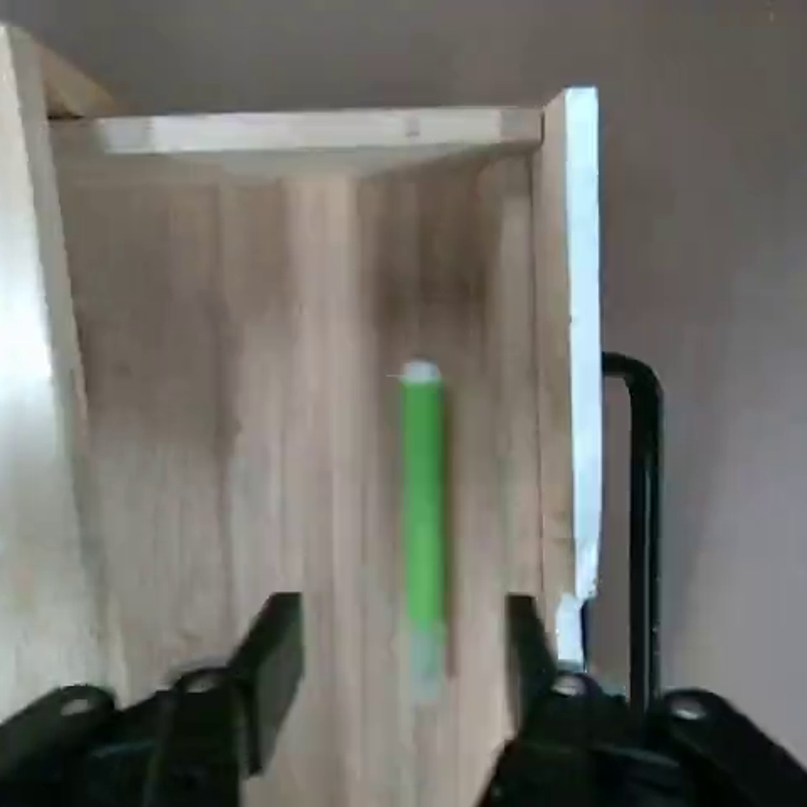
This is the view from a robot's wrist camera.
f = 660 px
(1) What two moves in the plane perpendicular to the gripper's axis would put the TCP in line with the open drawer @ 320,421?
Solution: left 36mm and up 38mm
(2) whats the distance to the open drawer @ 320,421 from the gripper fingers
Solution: 96mm
